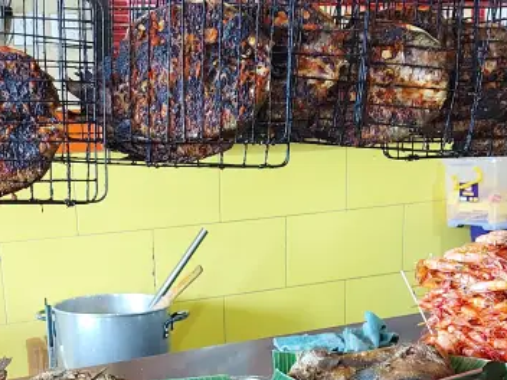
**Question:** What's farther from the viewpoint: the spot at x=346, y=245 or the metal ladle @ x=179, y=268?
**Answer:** The spot at x=346, y=245 is deeper.

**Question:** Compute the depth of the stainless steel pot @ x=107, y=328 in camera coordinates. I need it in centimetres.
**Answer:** I'd estimate 201.7 cm.

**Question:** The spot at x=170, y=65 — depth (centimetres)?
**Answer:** Maybe 147.4 cm.

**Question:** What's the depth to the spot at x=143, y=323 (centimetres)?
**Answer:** I'd estimate 202.4 cm.

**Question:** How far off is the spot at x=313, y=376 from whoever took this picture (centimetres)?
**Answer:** Approximately 171.9 cm.

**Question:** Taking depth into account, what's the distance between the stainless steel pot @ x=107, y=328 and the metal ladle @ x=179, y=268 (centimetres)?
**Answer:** It comes to 21.1 cm.

